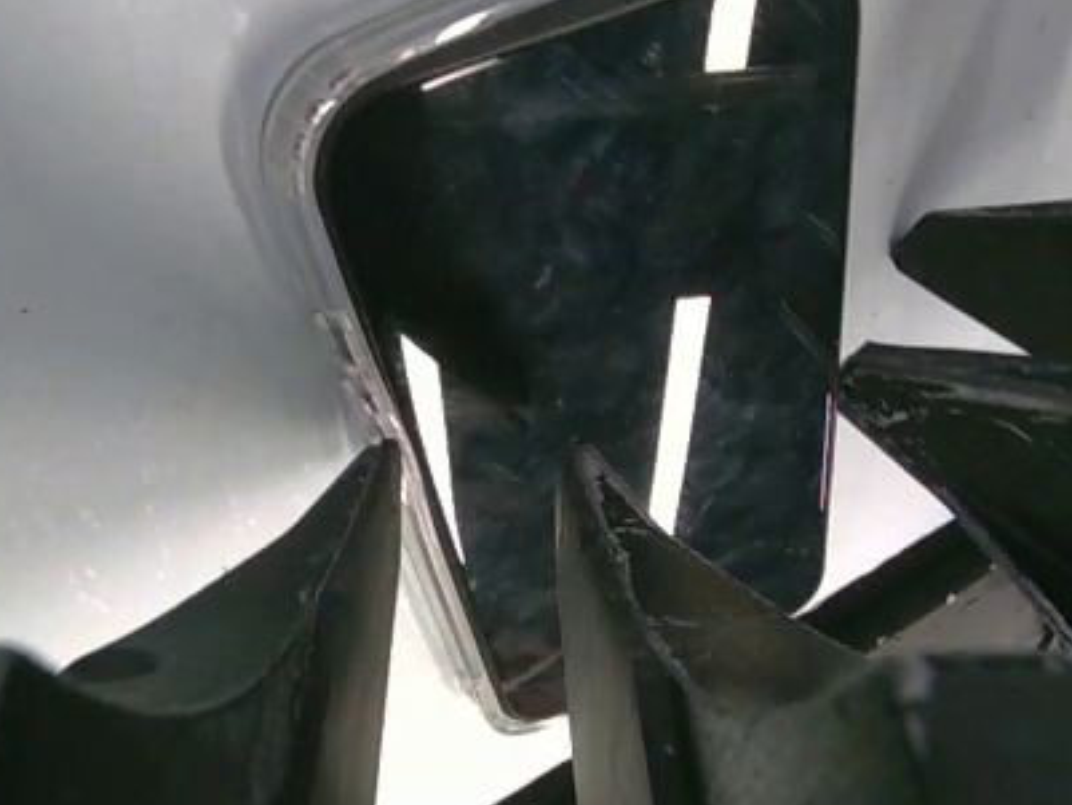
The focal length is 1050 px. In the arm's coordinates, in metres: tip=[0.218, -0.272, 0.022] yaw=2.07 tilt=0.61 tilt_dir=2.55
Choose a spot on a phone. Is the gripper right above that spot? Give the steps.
Phone: at (568, 172)
Going straight down, the gripper lands at: (445, 437)
Offset right in the picture ≈ 0.018 m
Offset up in the picture ≈ 0.039 m
Picture right, in the arm's axes = (cos(yaw), sin(yaw)) = (cos(2.07), sin(2.07)) = (-0.479, 0.878)
Picture up, in the arm's axes = (-sin(yaw), cos(yaw)) = (-0.878, -0.479)
Move = offset right × picture right + offset up × picture up = 0.018 × (-0.479, 0.878) + 0.039 × (-0.878, -0.479) = (-0.043, -0.003) m
Goal = tip + move = (0.218, -0.272) + (-0.043, -0.003) = (0.175, -0.275) m
Distance to move = √((-0.043)² + (-0.003)²) = 0.043 m
Lined up (within 0.02 m)? 0.043 ≥ 0.02, so no
